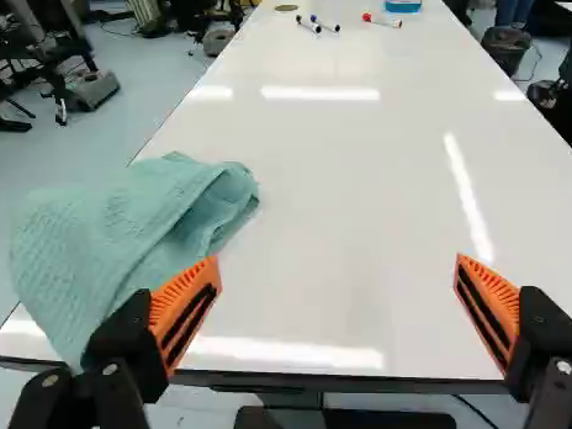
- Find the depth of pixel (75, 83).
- Roughly 2.168 meters.
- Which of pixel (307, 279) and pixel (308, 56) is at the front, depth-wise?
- Pixel (307, 279) is in front.
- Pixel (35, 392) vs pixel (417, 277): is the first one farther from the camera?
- No
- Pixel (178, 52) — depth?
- The depth is 2.919 meters.
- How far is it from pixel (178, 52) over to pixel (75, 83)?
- About 1.073 meters, straight-line.
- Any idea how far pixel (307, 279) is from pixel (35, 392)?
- 0.183 meters or so.
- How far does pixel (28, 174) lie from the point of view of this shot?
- 1.797 meters.
